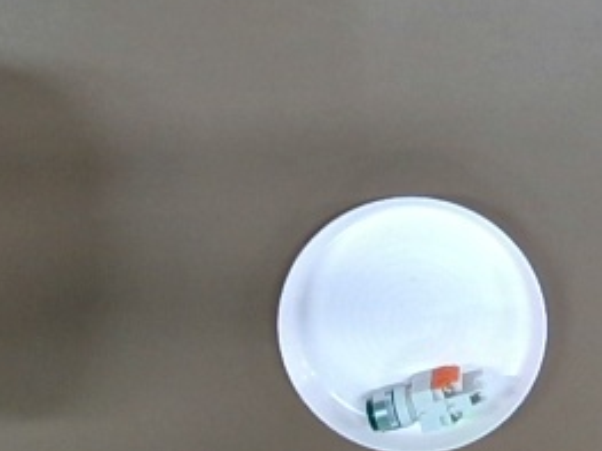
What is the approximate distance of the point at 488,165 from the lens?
59.3 centimetres

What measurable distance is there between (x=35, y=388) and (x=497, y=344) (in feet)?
1.102

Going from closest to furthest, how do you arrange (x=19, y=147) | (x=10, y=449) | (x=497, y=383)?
1. (x=497, y=383)
2. (x=19, y=147)
3. (x=10, y=449)

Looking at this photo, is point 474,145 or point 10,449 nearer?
point 474,145

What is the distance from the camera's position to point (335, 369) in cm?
63.5

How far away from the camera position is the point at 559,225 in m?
0.592

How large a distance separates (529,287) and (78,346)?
32.5 cm

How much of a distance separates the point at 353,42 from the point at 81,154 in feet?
0.671

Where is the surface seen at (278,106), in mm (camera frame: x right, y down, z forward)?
(-14, -81, 613)

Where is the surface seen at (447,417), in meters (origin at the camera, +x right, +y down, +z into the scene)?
(0.100, 0.130, 0.596)

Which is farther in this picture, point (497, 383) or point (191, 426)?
point (191, 426)

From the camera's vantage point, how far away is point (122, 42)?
62.5 centimetres

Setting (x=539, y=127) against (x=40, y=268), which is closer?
(x=539, y=127)

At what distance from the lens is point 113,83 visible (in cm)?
63.1

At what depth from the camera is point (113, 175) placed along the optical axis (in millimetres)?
644

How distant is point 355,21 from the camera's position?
59.2 cm

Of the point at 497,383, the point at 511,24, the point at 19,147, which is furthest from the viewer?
the point at 19,147

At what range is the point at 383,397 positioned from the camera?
621 millimetres

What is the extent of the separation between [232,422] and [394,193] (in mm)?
206

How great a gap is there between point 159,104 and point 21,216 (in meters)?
0.128

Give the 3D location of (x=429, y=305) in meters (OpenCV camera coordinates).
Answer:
(0.090, 0.056, 0.617)

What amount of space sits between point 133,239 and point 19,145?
3.96 inches

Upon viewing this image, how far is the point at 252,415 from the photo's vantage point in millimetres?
660
